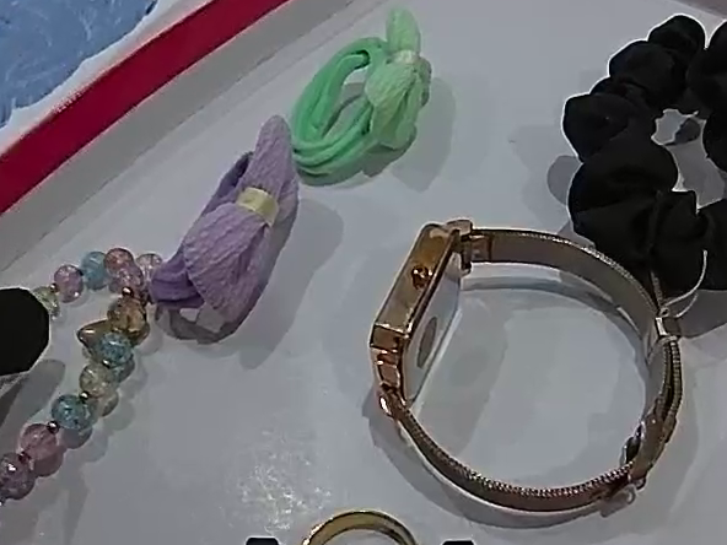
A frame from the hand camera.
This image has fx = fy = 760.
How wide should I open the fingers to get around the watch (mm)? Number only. 58
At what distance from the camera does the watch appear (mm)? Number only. 135
